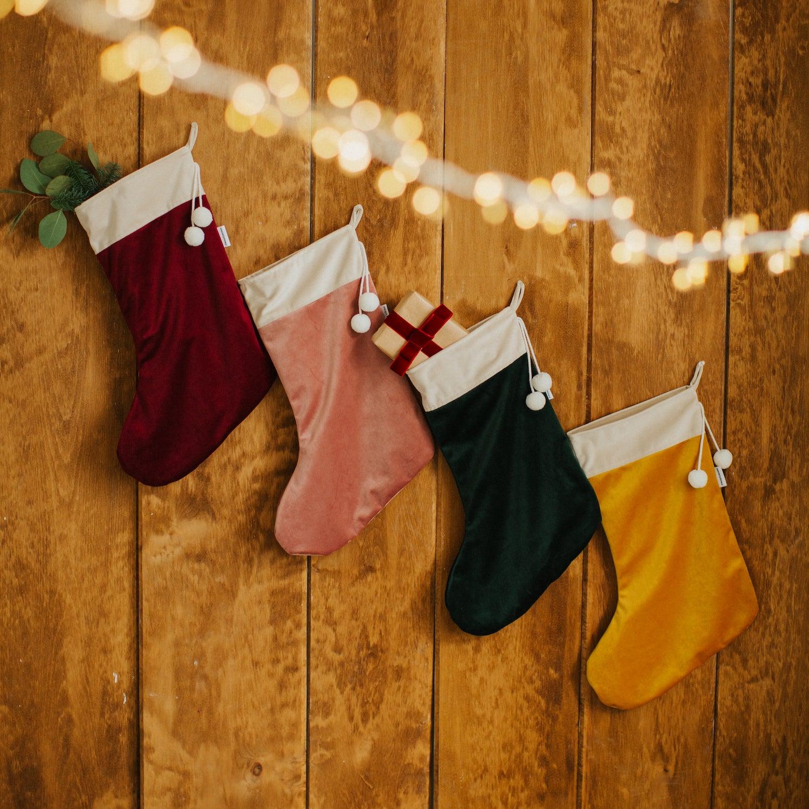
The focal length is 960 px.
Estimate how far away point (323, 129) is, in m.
1.24
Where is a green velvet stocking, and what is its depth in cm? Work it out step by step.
Position in the image: (503, 475)
Edges: (484, 322), (522, 613)
Apparent span = √((522 − 484)² + (613 − 322)²) = 293 px
True span ≈ 37.2 cm
Depth = focal length × true span ÷ apparent span = 960 × 37.2 ÷ 293 = 121.9 cm
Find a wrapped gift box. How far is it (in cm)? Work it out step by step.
Position in the image: (416, 331)
Edges: (380, 349), (451, 315)
Apparent span = √((451 − 380)² + (349 − 315)²) = 79 px
True span ≈ 9.8 cm
Depth = focal length × true span ÷ apparent span = 960 × 9.8 ÷ 79 = 119.1 cm
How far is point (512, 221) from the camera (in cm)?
127.2
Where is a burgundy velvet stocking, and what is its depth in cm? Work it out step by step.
Position in the image: (176, 318)
Edges: (153, 163), (197, 464)
Apparent span = √((197 − 153)² + (464 − 163)²) = 304 px
True span ≈ 37.5 cm
Depth = focal length × true span ÷ apparent span = 960 × 37.5 ÷ 304 = 118.4 cm
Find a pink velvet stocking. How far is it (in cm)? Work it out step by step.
Position in the image: (334, 392)
Edges: (317, 242), (354, 535)
Apparent span = √((354 − 317)² + (535 − 242)²) = 295 px
True span ≈ 37.1 cm
Depth = focal length × true span ÷ apparent span = 960 × 37.1 ÷ 295 = 120.7 cm
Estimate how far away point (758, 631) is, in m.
1.33
